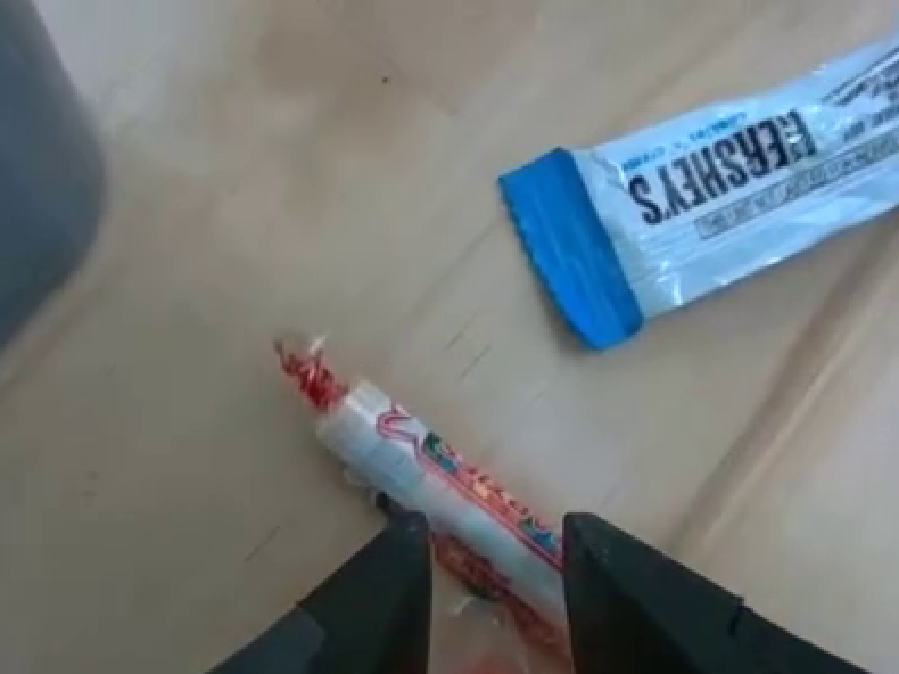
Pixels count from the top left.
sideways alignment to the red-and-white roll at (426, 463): 11 mm to the left
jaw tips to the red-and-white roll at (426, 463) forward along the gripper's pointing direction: 8 mm
